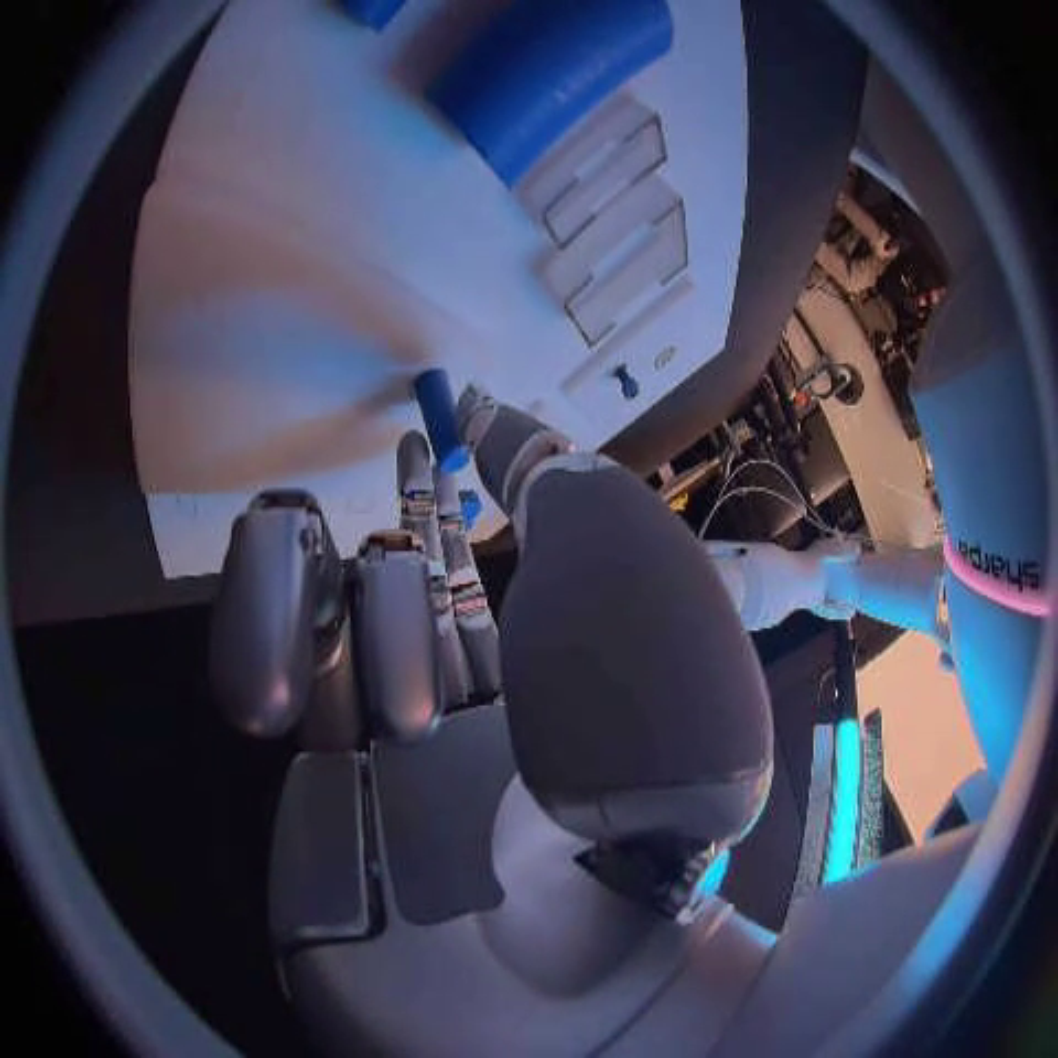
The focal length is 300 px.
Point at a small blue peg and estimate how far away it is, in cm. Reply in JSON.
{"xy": [439, 411], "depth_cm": 11.9}
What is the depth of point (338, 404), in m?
0.119
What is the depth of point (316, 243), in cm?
6.3
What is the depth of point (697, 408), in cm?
41.4
